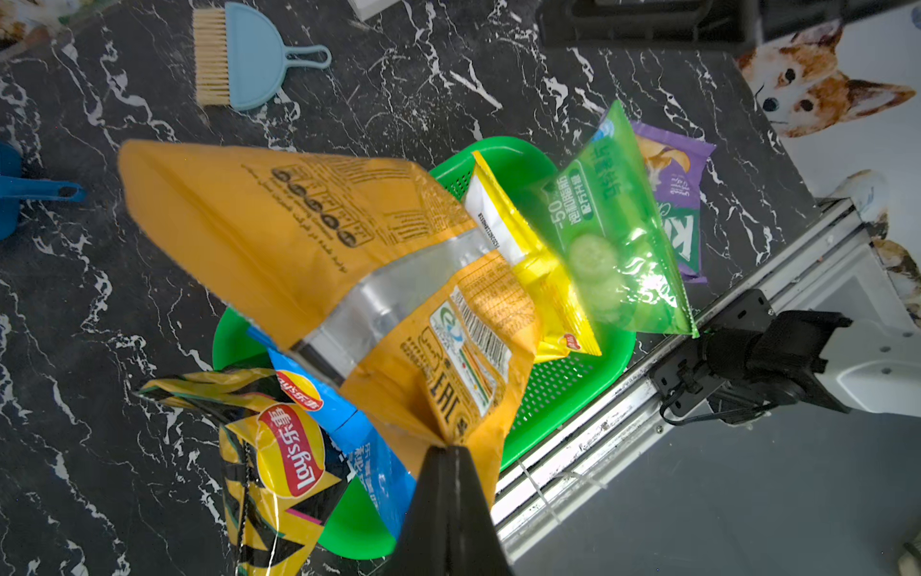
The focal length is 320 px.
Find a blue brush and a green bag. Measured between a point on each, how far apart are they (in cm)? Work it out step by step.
Blue brush: pixel (244, 58), depth ~ 38.7 cm
Green bag: pixel (596, 219), depth ~ 24.6 cm
Difference in the image plane ~ 41.4 cm
Depth difference = 38.7 - 24.6 = 14.1 cm
Total distance = sqrt(difference in the image plane**2 + depth difference**2) = sqrt(41.4**2 + 14.1**2) = 43.7 cm
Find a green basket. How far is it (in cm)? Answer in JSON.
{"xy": [567, 382], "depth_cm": 33.3}
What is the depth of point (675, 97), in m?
0.454
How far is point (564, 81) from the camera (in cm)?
43.7
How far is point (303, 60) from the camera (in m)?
0.400
